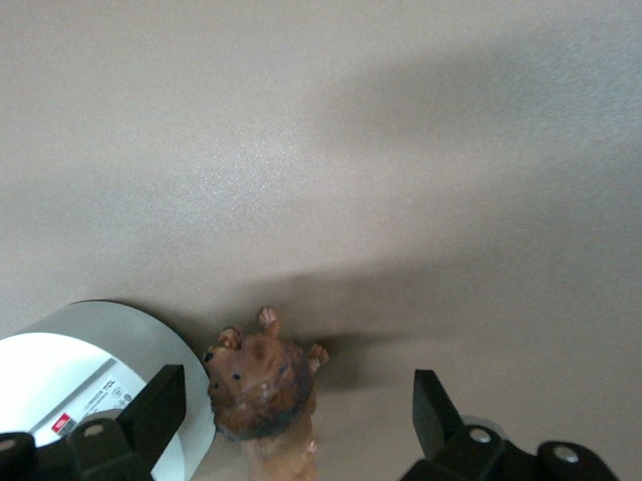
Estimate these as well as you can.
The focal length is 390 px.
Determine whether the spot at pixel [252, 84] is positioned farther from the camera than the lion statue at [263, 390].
Yep
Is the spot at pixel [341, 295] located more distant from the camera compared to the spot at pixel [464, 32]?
Yep
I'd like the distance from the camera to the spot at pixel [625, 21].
14.3 cm
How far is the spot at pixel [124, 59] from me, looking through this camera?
17.0 cm
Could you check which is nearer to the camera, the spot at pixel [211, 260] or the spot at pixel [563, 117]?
The spot at pixel [563, 117]
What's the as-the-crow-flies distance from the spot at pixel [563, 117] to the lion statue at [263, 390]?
15.4 cm
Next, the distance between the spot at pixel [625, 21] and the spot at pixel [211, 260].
19.4 cm
